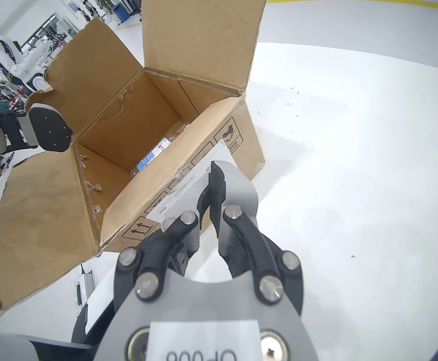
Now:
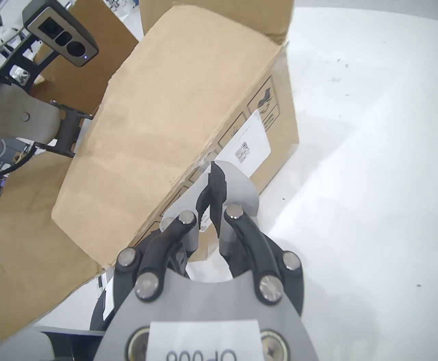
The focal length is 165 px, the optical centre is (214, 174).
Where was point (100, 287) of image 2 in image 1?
[80, 304]
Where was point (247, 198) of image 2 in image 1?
moved
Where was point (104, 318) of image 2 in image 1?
[86, 332]
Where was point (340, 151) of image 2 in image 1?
[292, 159]
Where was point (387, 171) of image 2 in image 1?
[324, 172]
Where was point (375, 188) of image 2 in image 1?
[316, 185]
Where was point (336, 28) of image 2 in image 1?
[292, 62]
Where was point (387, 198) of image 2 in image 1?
[325, 192]
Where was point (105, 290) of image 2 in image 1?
[87, 304]
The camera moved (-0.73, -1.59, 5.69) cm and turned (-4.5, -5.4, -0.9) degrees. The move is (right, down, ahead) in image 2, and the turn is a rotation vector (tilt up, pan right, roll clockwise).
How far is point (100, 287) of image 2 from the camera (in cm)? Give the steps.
In image 1: (80, 304)
Lens distortion: too large to triangulate
Depth by eye ≈ 108.6 cm
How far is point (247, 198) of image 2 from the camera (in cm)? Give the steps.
In image 1: it moved, so can't triangulate
Depth by eye ≈ 8.9 cm
